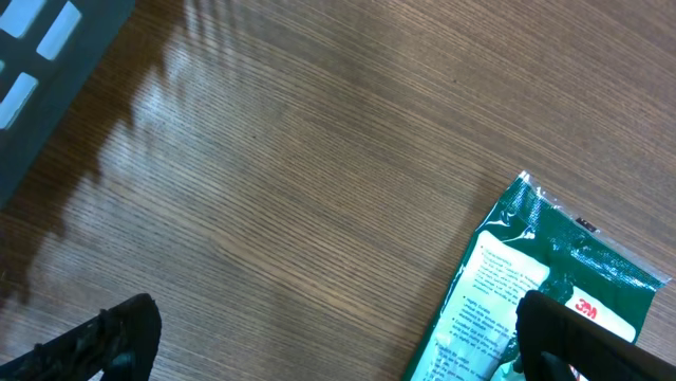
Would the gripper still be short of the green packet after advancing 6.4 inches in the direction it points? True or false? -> false
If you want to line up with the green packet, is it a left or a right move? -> right
